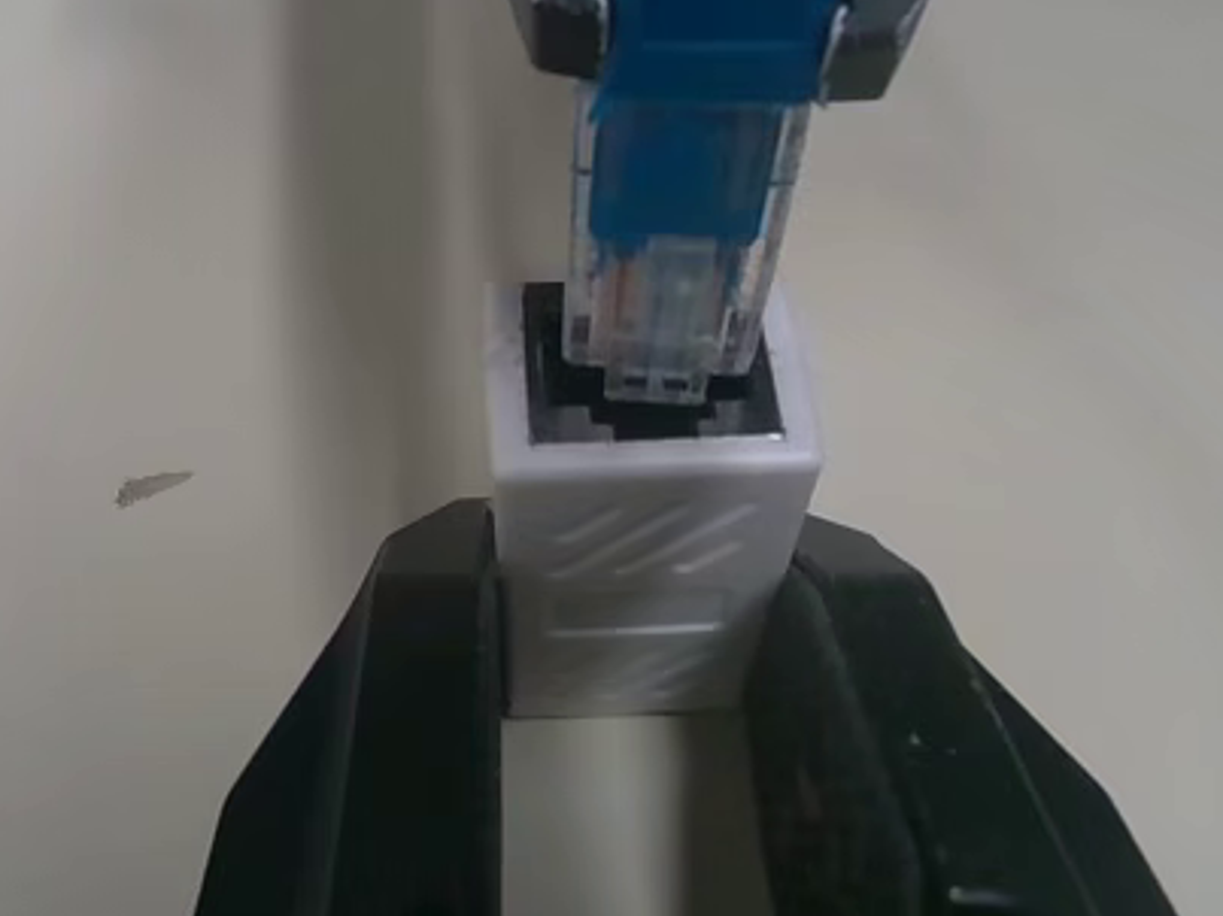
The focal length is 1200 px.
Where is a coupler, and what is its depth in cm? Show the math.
Location: (657, 526)
Edge pixels: (492, 500), (811, 490)
Apparent span = √((811 − 492)² + (500 − 490)²) = 319 px
Real span ≈ 2.0 cm
Distance from the camera = focal length × real span / apparent span = 1200 × 2.0 / 319 = 7.5 cm
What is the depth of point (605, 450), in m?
0.075
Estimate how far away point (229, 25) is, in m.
0.150
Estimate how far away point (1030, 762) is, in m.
0.065
